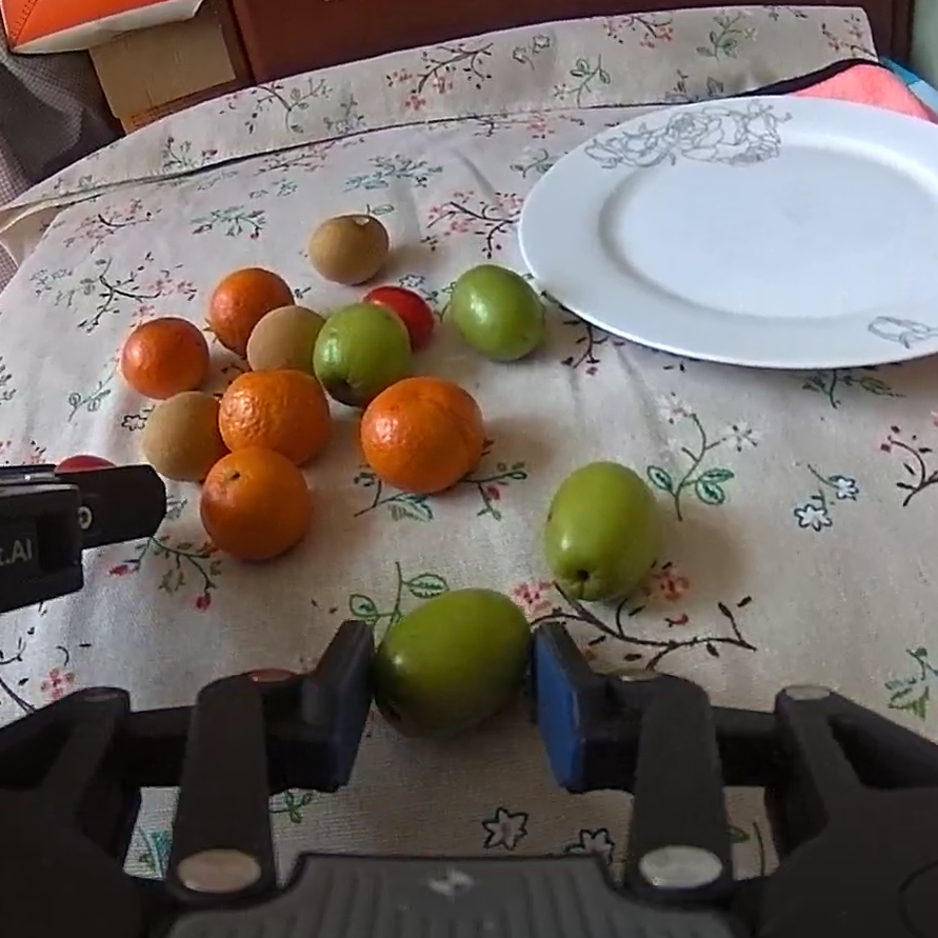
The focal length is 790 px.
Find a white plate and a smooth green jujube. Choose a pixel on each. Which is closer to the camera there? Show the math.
White plate: at (786, 334), depth ≈ 21.5 cm
Smooth green jujube: at (452, 660), depth ≈ 13.0 cm
Comparison: 13.0 < 21.5
Closer to the camera: smooth green jujube
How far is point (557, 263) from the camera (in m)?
0.268
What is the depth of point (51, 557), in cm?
11.3
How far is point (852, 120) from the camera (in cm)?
29.8
